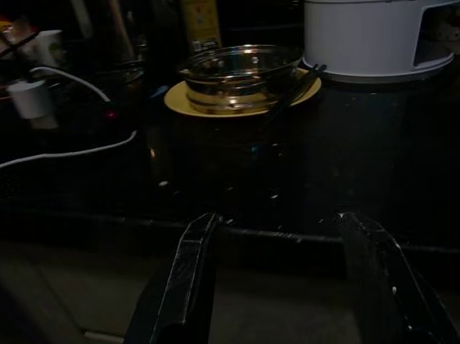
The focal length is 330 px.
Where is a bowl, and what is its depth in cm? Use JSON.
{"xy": [245, 78], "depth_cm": 40.2}
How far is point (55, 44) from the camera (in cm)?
70.6
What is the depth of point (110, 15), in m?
0.52
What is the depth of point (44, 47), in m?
0.69
